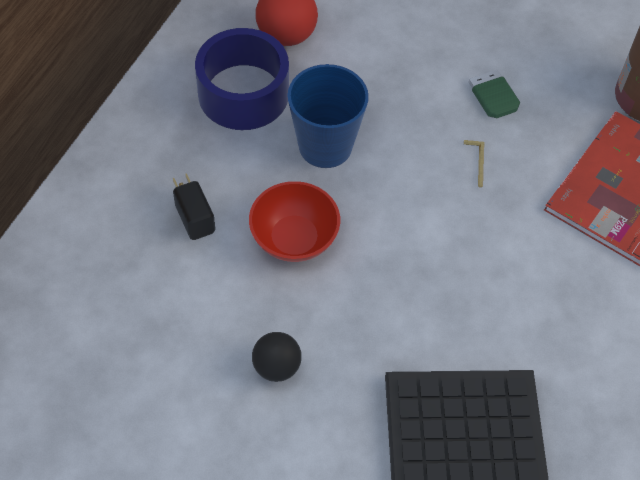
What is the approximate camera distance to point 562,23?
119.0 cm

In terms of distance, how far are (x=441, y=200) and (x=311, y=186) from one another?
131 millimetres

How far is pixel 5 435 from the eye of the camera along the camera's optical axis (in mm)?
930

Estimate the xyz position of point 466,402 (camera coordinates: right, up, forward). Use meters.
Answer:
(0.125, -0.139, 0.939)

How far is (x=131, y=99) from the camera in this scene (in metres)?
1.120

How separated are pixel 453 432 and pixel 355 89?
0.340 metres

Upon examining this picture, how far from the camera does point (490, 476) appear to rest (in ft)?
2.970

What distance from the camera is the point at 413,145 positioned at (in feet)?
3.607

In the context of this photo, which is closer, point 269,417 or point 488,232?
point 269,417

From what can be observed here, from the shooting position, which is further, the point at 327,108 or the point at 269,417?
the point at 327,108

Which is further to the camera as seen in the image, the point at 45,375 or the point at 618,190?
the point at 618,190

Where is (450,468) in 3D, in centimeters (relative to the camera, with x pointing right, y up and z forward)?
(10.8, -18.9, 90.8)

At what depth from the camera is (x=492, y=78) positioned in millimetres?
1137

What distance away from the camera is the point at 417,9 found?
119.5 centimetres

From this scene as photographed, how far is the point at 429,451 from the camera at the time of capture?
3.002ft

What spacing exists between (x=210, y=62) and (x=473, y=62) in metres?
0.277

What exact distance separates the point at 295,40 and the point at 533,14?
0.268 m
